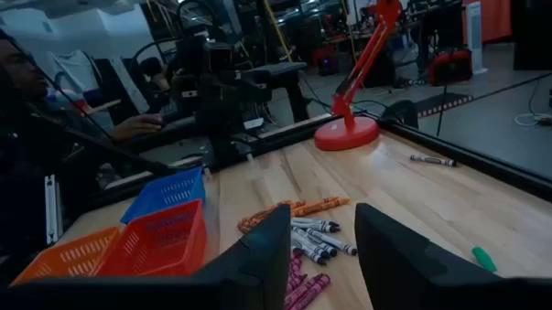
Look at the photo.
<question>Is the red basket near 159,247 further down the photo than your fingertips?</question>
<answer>Yes</answer>
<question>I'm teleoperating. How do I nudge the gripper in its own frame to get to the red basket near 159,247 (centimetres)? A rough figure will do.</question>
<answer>Left by 22 cm; down by 22 cm; forward by 28 cm</answer>
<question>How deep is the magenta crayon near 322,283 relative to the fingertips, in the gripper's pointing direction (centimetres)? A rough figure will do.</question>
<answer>Approximately 15 cm</answer>
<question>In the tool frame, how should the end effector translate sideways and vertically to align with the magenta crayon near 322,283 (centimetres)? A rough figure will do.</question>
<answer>Right by 2 cm; down by 16 cm</answer>
